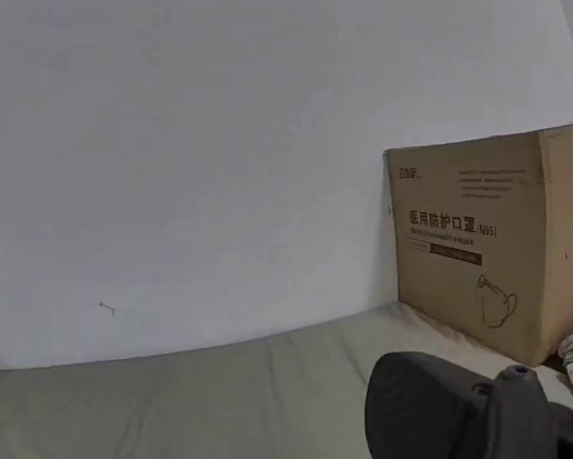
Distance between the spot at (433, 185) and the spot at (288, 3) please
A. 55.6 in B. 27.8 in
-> B
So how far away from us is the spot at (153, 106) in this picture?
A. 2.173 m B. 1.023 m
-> B
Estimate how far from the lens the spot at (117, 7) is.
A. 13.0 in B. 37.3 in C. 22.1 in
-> B
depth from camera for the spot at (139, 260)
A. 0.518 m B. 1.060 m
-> B
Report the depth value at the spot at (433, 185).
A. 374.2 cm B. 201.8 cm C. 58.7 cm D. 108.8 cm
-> D
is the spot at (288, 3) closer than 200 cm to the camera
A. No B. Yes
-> B
